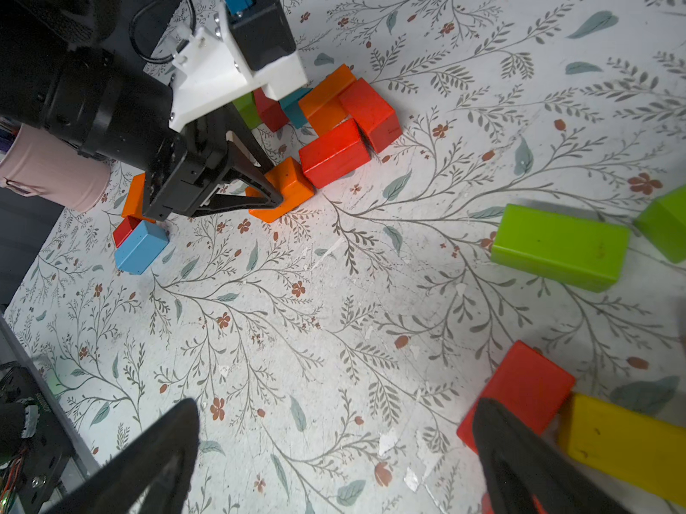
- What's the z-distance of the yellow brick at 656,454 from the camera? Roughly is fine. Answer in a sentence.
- It's roughly 127 millimeters from the lens.
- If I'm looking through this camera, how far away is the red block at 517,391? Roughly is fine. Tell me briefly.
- Maybe 153 millimeters.
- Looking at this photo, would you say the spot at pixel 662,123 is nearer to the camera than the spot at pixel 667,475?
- Nope.
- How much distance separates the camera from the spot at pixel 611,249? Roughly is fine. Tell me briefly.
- Close to 154 millimeters.
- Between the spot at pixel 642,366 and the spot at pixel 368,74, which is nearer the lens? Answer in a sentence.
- It's the spot at pixel 642,366.
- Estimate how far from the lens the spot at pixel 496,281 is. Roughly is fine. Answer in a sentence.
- I'd estimate 199 millimeters.
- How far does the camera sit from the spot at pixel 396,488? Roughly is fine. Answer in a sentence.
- The spot at pixel 396,488 sits about 187 millimeters away.
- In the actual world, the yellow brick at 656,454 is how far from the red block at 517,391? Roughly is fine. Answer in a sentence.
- It comes to 53 millimeters.
